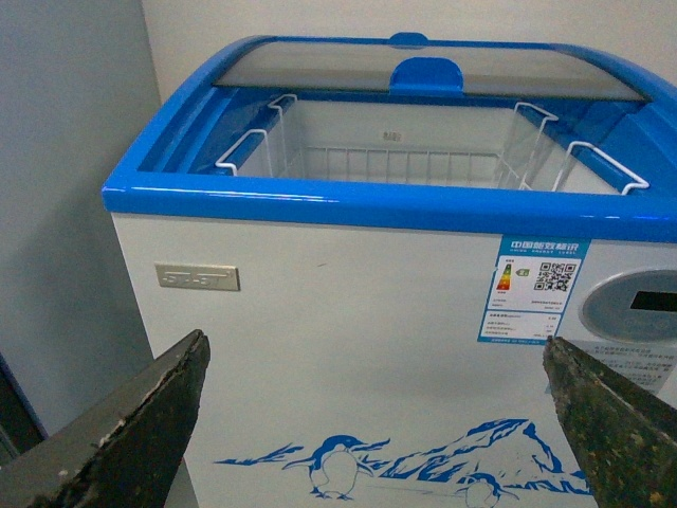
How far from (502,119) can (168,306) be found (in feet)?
2.167

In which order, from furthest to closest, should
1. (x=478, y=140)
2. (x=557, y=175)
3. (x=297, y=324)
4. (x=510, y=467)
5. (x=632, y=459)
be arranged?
(x=478, y=140), (x=557, y=175), (x=510, y=467), (x=297, y=324), (x=632, y=459)

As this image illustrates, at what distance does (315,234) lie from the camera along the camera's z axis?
32.1 centimetres

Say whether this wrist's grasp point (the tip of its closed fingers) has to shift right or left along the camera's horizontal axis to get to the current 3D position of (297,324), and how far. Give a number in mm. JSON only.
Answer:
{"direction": "left", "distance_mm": 44}

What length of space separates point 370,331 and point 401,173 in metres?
0.532

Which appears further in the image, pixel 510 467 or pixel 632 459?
pixel 510 467

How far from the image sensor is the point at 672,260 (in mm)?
305

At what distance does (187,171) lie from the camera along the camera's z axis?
0.375 metres

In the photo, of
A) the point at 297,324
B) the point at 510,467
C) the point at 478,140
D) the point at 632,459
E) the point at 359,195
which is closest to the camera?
the point at 632,459

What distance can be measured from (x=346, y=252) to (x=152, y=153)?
18.8 centimetres

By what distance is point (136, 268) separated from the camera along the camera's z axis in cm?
35.6

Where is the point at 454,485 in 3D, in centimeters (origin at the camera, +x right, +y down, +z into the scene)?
(13.1, 25.4, 47.3)

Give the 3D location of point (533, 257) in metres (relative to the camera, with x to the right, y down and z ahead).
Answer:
(0.145, -0.002, 0.313)

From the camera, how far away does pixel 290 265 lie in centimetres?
33.8

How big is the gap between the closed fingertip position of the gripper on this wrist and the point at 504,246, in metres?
0.239

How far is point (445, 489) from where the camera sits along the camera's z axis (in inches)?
18.86

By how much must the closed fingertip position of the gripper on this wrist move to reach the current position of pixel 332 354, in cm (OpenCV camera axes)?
(-1.4, 6.3, 27.9)

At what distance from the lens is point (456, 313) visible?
346 millimetres

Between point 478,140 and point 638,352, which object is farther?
point 478,140

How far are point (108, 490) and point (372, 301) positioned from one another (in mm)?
290

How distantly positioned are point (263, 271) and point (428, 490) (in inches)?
13.20

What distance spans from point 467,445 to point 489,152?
0.553 meters

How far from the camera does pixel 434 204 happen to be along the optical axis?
0.975ft

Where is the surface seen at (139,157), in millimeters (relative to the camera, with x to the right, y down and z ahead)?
(-165, -85, 348)

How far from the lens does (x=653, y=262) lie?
307 millimetres

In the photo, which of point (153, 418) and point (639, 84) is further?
point (639, 84)

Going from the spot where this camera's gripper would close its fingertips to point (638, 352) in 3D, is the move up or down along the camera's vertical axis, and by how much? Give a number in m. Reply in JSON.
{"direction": "down", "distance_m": 0.057}
